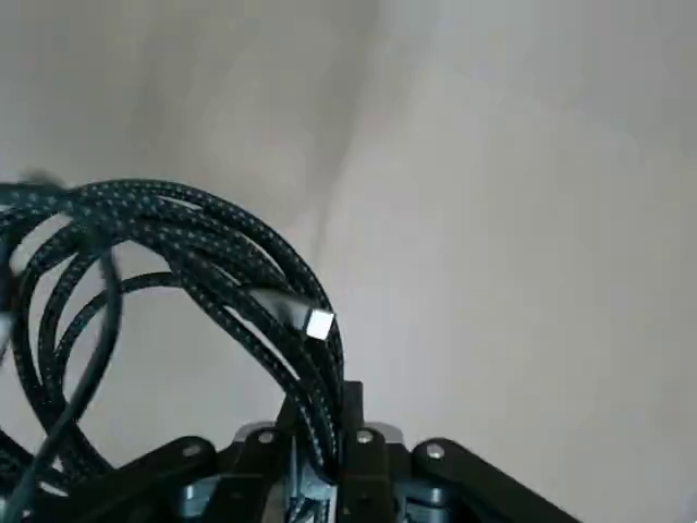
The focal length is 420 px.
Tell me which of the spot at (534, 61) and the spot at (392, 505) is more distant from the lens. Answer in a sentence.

Between the spot at (534, 61) and the spot at (392, 505), the greater distance from the camera belongs to the spot at (534, 61).

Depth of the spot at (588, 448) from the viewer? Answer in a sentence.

From the viewpoint of this photo, the spot at (588, 448) is 40.1cm away.

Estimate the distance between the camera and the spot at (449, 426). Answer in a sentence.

The spot at (449, 426) lies at roughly 39.3cm from the camera.

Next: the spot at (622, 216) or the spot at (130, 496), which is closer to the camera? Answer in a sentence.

Of the two, the spot at (622, 216) and the spot at (130, 496), the one nearest the camera is the spot at (130, 496).

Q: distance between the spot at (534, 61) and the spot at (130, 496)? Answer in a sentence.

The straight-line distance between the spot at (534, 61) and the spot at (130, 496) is 32.6cm.

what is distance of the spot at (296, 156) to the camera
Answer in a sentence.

Measured from the camera, the spot at (296, 156) is 31.2cm away.

